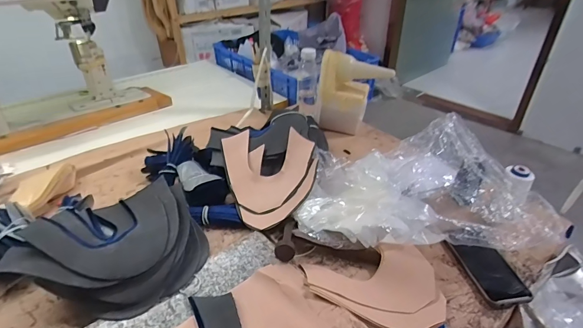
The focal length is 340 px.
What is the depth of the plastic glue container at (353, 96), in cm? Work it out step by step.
Endpoints: (352, 56), (327, 130)
Real size ≈ 20.9 cm
Apparent size = √((352 - 327)² + (130 - 56)²) = 78 px
Depth = focal length · real size / apparent size = 340 · 20.9 / 78 = 91.1 cm
